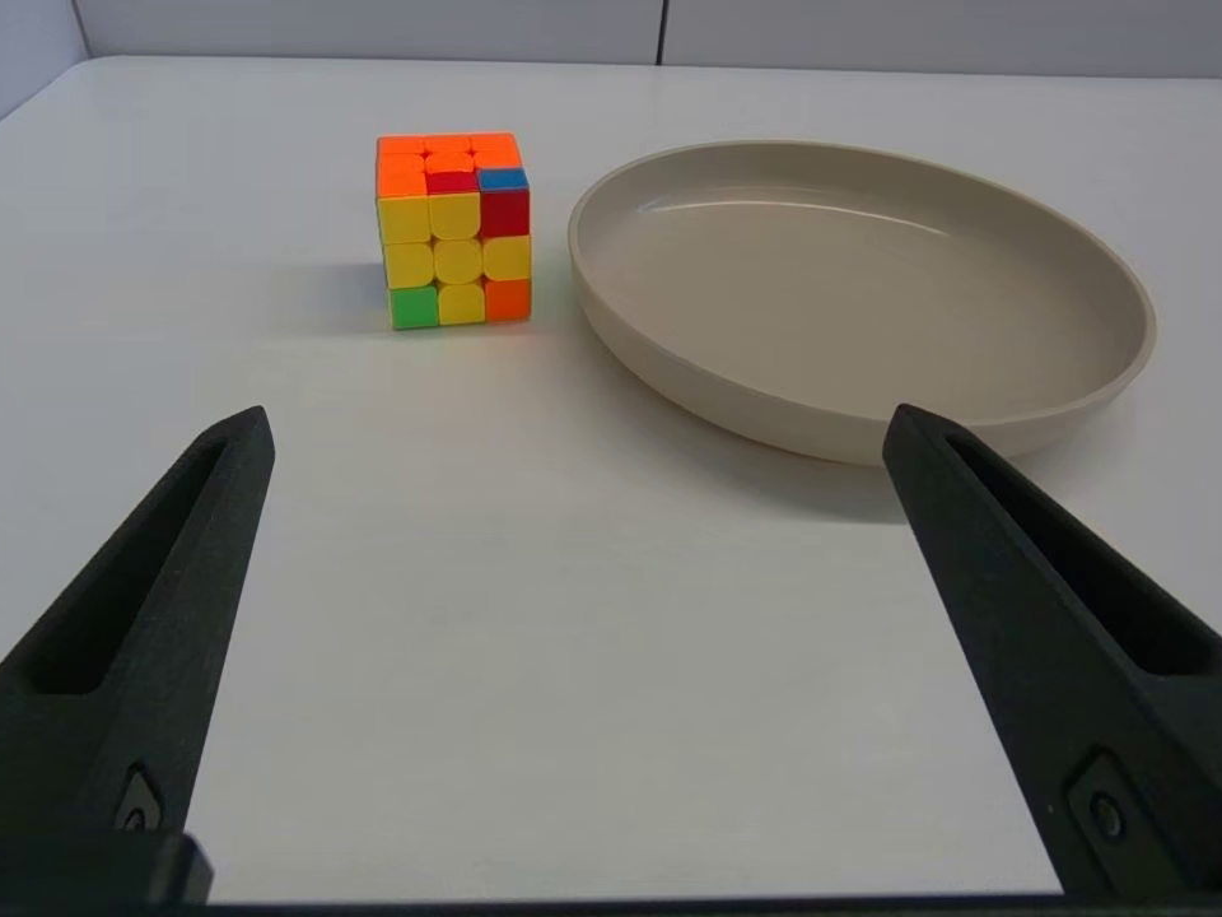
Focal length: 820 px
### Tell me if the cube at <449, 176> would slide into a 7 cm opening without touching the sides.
yes

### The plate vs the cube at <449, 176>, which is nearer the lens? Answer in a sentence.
It looks like the cube is nearer.

